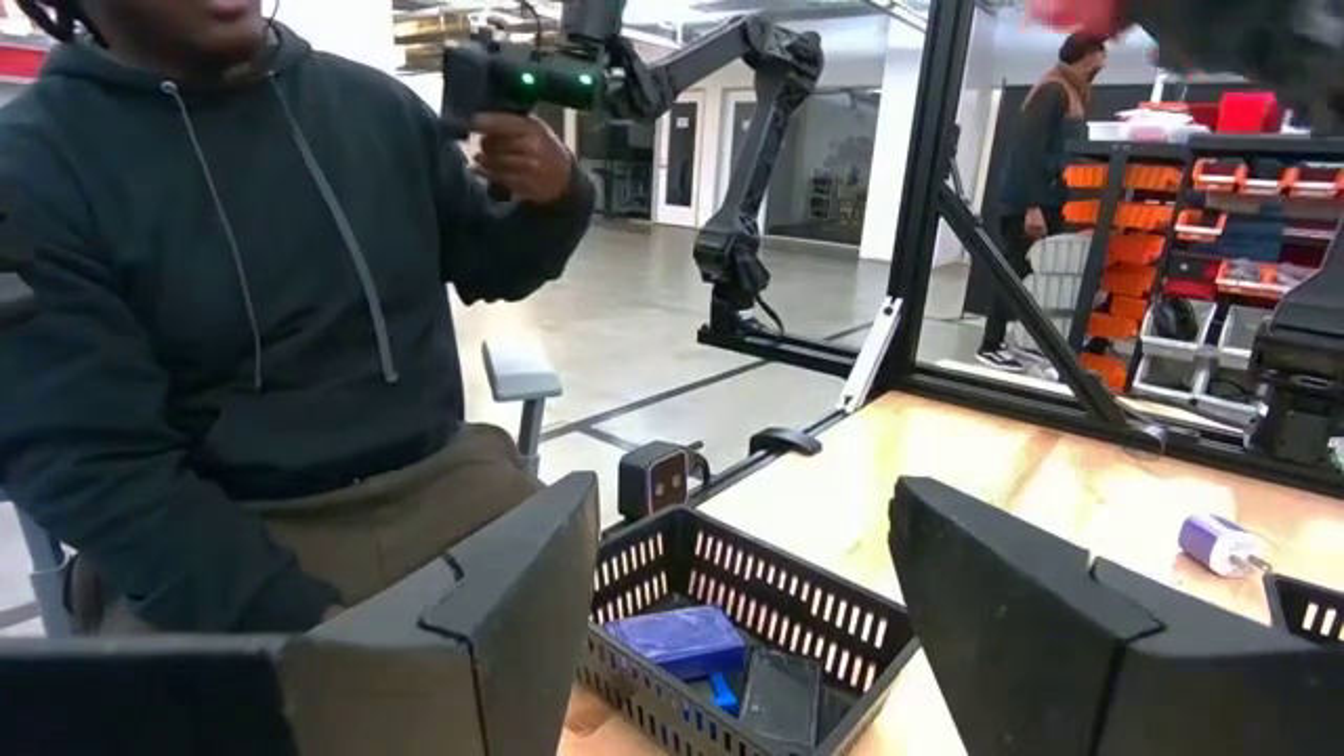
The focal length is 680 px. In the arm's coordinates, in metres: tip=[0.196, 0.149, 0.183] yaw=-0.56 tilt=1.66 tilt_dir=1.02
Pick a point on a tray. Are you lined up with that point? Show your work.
Tray: pixel (675, 563)
Where the gripper would land, going straight down: below the picture
Error right in the picture: about -0.002 m
Error up in the picture: about 0.246 m
Picture right, in the arm's axes = (cos(yaw), sin(yaw)) = (cos(-0.56), sin(-0.56)) = (0.847, -0.531)
Picture up, in the arm's axes = (-sin(yaw), cos(yaw)) = (0.531, 0.847)
Move = error right * picture right + error up * picture up = -0.002 * (0.847, -0.531) + 0.246 * (0.531, 0.847) = (0.129, 0.209) m
Goal = tip + move = (0.196, 0.149) + (0.129, 0.209) = (0.325, 0.358) m
Distance to move = sqrt(0.129^2 + 0.209^2) = 0.246 m
Lined up (within 0.02 m)? 0.246 >= 0.02, so no
